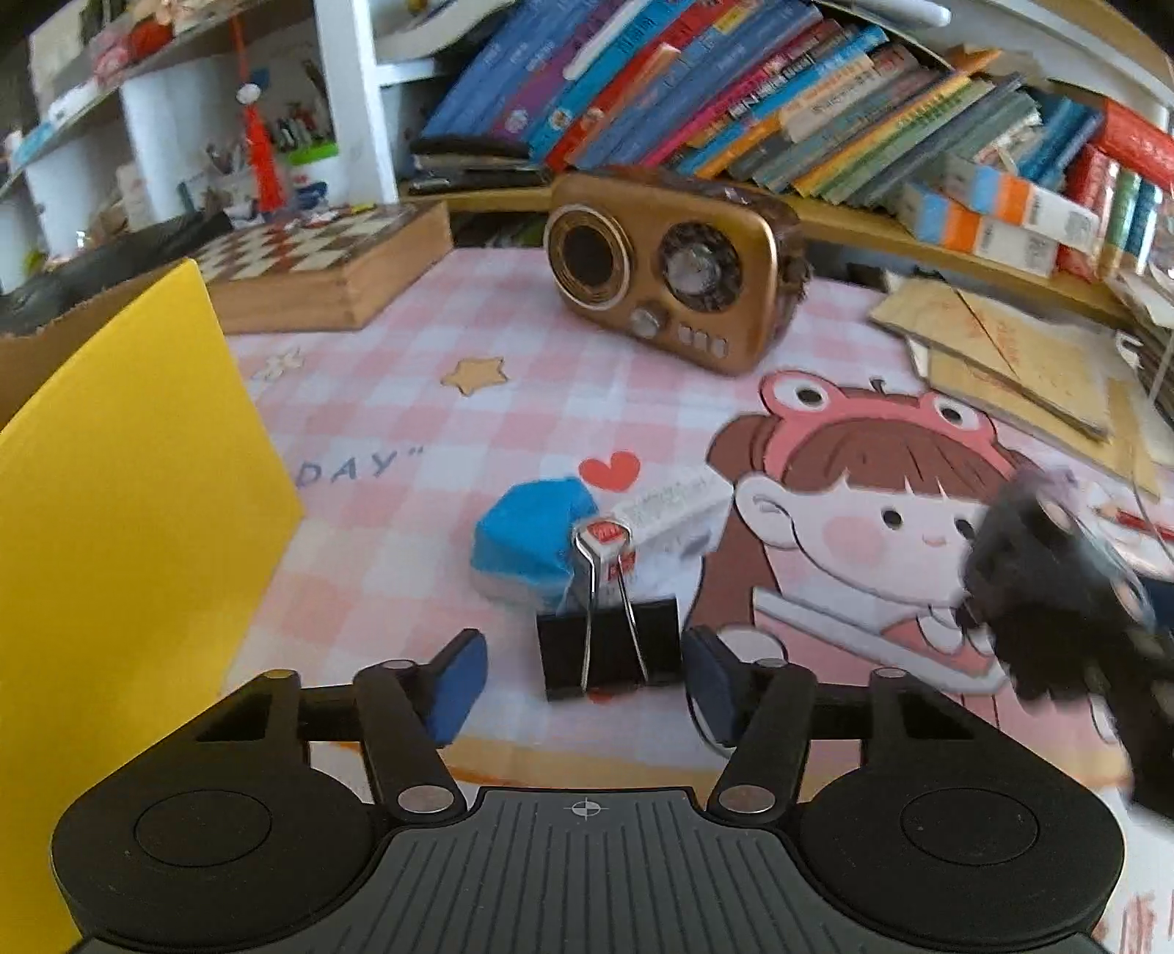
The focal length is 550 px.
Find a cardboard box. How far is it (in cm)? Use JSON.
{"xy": [152, 511], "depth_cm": 12.5}
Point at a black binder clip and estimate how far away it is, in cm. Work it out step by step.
Pixel: (629, 643)
Edge pixels: (537, 618), (674, 599)
Apparent span = sqrt((674 - 537)**2 + (618 - 599)**2) = 138 px
Real span ~ 4.0 cm
Distance = focal length * real span / apparent span = 550 * 4.0 / 138 = 15.9 cm
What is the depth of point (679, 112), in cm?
37.0
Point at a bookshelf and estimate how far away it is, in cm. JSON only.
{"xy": [825, 223], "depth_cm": 35.9}
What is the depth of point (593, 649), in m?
0.153
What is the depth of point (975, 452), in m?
0.228
